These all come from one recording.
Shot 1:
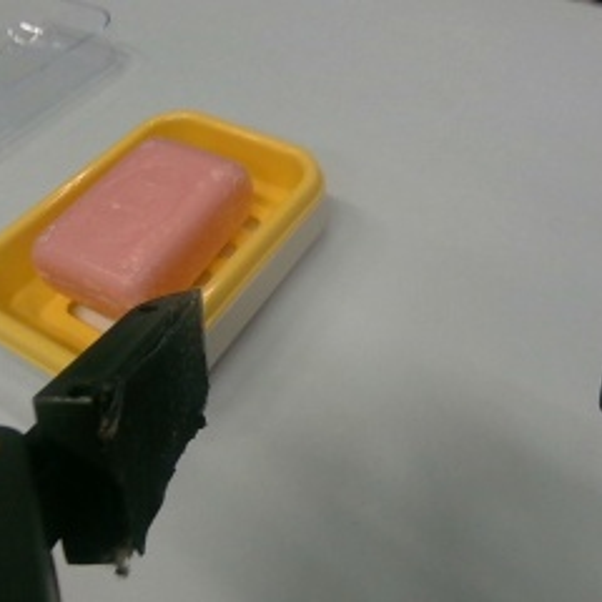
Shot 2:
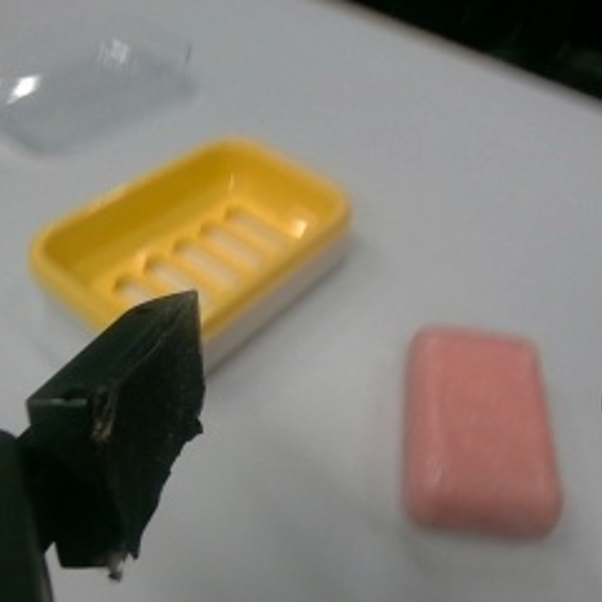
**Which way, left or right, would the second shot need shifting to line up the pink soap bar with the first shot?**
left

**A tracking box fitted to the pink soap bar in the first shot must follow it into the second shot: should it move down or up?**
down

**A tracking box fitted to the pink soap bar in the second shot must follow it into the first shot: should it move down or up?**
up

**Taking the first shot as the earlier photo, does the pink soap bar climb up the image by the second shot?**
no

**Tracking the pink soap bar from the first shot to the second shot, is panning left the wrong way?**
yes

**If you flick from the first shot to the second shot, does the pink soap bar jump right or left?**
right

